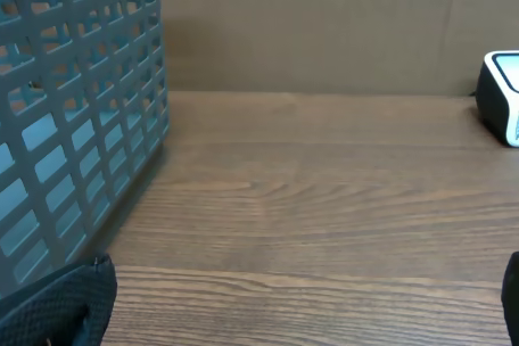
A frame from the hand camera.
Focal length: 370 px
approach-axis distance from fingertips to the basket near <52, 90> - 0.139 meters
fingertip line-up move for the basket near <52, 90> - left: 0.150 meters / up: 0.004 meters
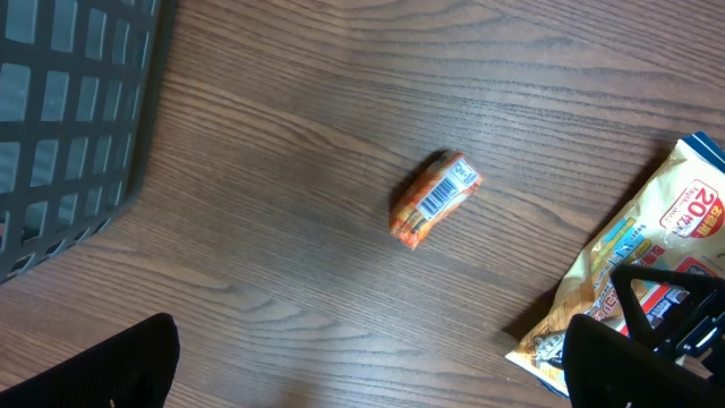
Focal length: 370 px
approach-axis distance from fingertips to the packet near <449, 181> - 0.161 meters
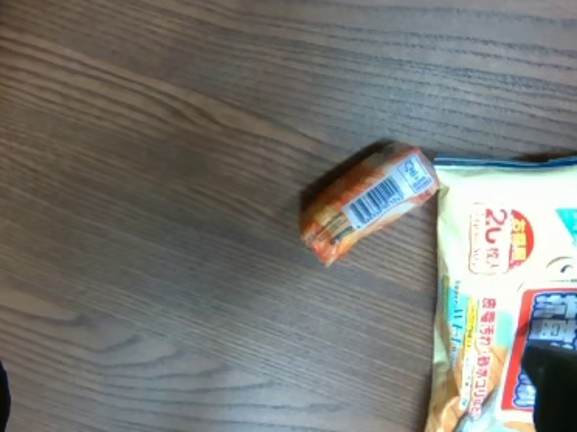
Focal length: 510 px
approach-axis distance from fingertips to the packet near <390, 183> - 0.159 meters
